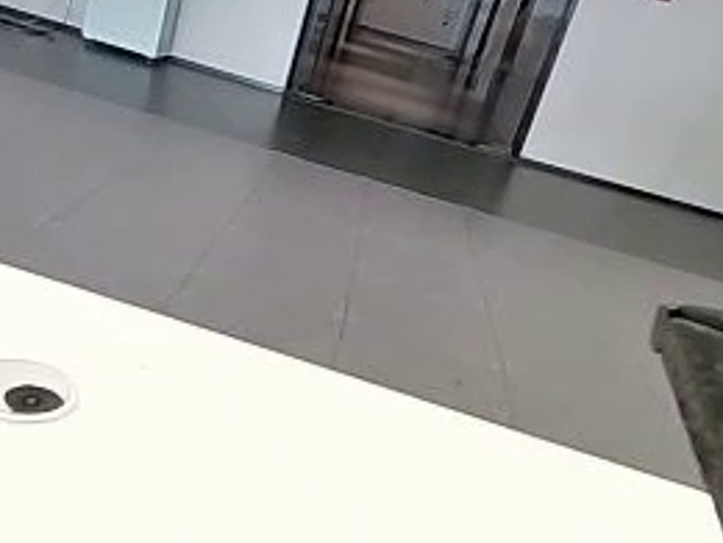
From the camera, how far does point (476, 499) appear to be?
46.1 cm

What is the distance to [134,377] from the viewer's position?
1.517 feet

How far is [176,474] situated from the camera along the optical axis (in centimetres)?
39.7

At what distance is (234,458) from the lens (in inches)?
16.72

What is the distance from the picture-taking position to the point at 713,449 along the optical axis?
92mm

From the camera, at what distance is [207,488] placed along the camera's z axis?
1.293 ft

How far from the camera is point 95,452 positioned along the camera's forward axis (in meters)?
0.39

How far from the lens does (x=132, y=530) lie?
1.161ft

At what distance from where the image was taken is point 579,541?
0.46 meters
